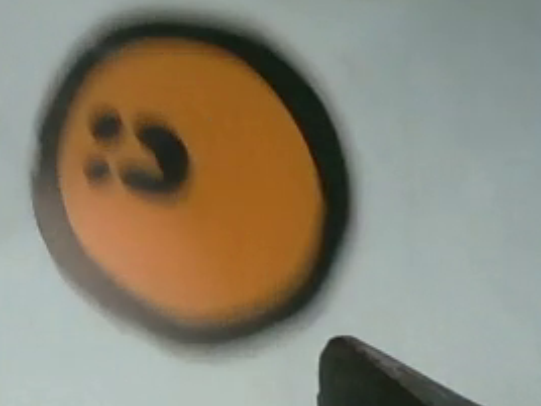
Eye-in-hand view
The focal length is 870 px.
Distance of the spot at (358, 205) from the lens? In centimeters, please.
approximately 23.0 centimeters
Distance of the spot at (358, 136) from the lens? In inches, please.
approximately 9.0 inches
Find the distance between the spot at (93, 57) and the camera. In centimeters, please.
approximately 22.9 centimeters
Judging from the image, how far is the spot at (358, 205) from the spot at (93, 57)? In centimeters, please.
approximately 7.8 centimeters
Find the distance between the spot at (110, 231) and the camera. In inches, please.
approximately 9.3 inches
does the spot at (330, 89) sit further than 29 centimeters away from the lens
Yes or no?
no
